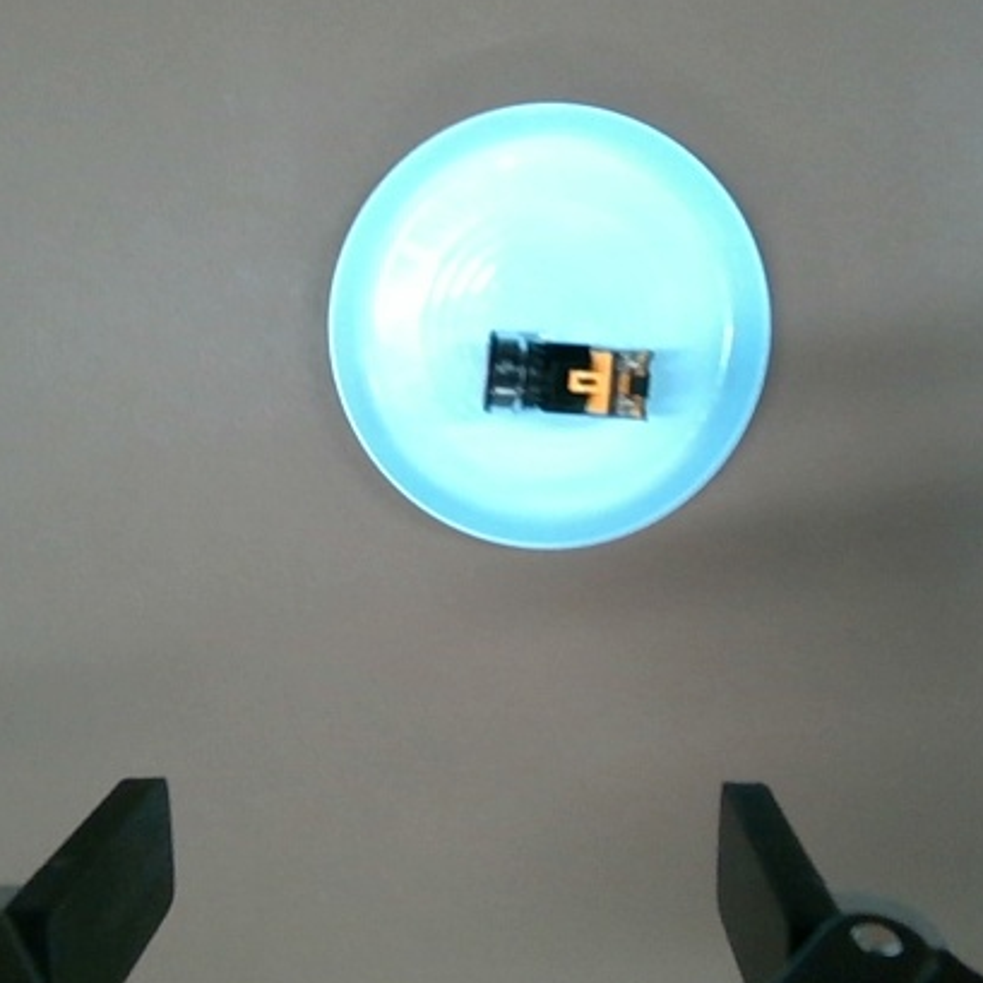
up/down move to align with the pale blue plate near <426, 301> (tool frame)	118 mm up
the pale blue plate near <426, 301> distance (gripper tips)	278 mm
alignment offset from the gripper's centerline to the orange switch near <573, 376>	38 mm to the right / 86 mm up
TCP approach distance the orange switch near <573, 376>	217 mm
